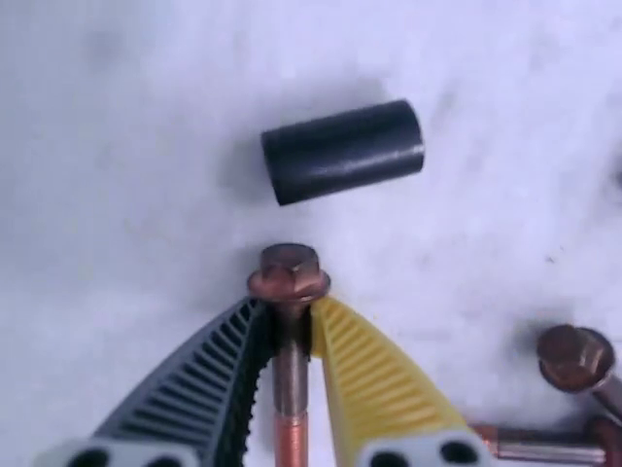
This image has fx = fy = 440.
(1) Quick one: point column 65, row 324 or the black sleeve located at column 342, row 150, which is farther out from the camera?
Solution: Point column 65, row 324, I'd say.
